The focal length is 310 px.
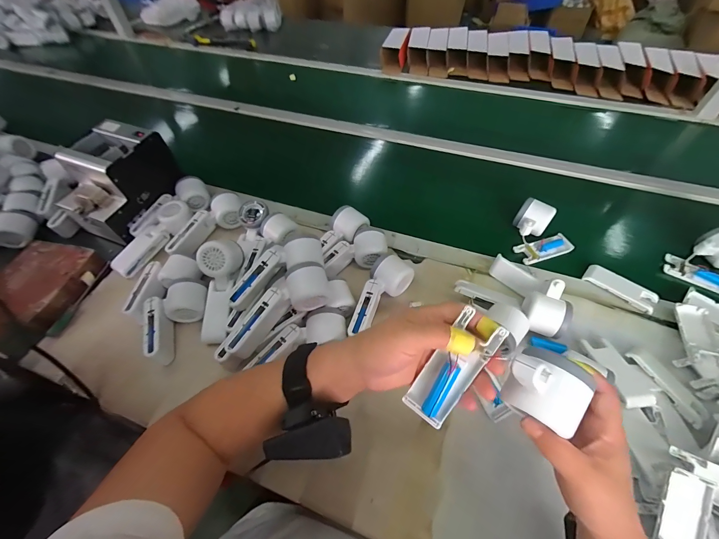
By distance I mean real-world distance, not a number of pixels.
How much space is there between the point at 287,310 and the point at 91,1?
137.3 centimetres

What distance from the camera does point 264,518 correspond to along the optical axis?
0.428 meters

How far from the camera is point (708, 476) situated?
325 millimetres

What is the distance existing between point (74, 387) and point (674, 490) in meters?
0.742

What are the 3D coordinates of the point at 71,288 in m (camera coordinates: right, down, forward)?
(-0.454, 0.029, 0.491)

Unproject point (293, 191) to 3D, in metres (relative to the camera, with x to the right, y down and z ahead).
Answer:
(-0.222, -0.263, 1.050)

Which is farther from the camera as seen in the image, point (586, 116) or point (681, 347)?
point (586, 116)

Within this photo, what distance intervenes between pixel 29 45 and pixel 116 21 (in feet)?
0.971

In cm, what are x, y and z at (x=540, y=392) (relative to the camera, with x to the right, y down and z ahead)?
(14.3, 9.7, 24.5)

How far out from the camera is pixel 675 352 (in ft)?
1.455

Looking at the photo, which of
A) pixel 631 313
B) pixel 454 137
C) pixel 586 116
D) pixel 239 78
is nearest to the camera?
pixel 631 313

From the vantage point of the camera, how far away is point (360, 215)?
0.562 m

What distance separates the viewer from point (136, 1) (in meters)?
1.050

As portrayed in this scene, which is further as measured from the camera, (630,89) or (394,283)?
(630,89)

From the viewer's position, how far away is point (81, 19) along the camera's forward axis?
3.226 feet

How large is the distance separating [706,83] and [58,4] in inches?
71.05

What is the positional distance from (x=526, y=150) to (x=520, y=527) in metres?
1.415

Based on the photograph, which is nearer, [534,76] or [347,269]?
[347,269]

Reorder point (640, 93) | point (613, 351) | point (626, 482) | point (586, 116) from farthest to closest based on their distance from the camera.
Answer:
point (586, 116), point (640, 93), point (613, 351), point (626, 482)

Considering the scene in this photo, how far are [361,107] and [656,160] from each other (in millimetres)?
1173

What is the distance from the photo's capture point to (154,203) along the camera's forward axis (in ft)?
1.877

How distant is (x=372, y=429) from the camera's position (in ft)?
1.349

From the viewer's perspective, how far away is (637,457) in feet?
1.193
